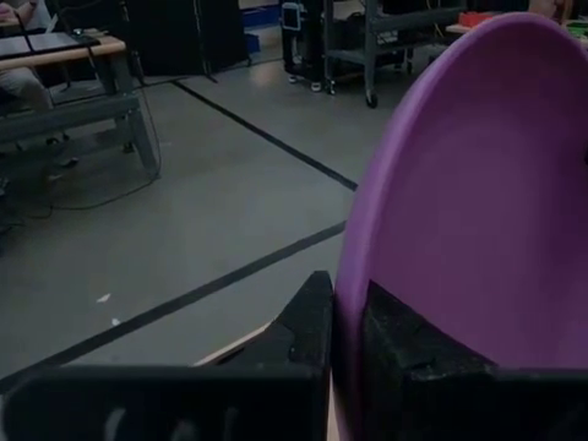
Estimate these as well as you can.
**Question:** How far does pixel column 152, row 327 lie from the point of view of this shot? Reply in plain English.
**Answer:** Close to 5.3 feet.

**Question:** Which is at less depth: pixel column 21, row 199 or pixel column 158, row 272? Reply in plain English.
**Answer:** Should be pixel column 158, row 272.

**Question:** Can you tell me whether pixel column 203, row 136 or pixel column 283, row 87 is closer to the camera? Reply in plain English.
**Answer:** Pixel column 203, row 136 is nearer the lens.

**Question:** Let me know whether pixel column 560, row 305 is farther from the camera than 0.2 feet.
**Answer:** yes

**Question:** Does pixel column 376, row 414 fall at a range of less than 0.53 feet from the camera?
**Answer:** yes

**Question:** dist pixel column 203, row 136 to pixel column 152, row 327? Reply in plain English.
**Answer:** That's roughly 6.8 feet.

**Question:** Now find how far pixel column 158, row 272 is from pixel column 21, row 199. Reply in plain English.
**Answer:** roughly 4.3 feet

